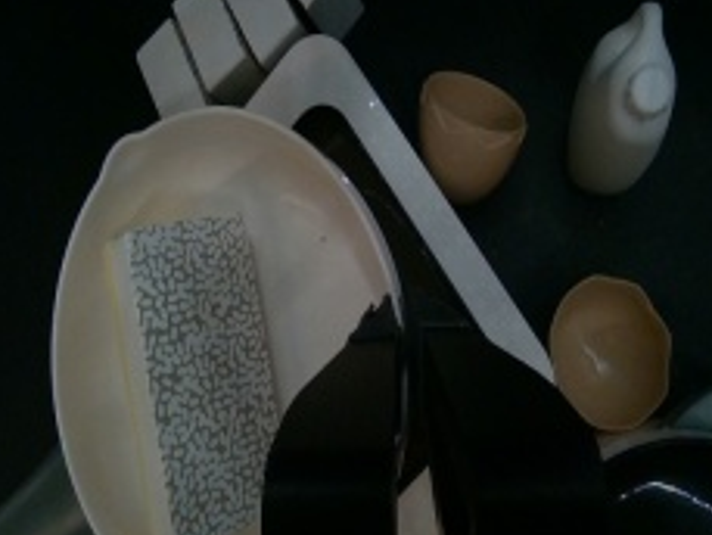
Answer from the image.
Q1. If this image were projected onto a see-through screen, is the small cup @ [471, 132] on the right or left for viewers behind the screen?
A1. left

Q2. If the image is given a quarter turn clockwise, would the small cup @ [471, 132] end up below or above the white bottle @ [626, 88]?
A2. above

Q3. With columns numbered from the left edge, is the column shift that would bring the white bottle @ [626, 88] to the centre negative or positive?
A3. negative

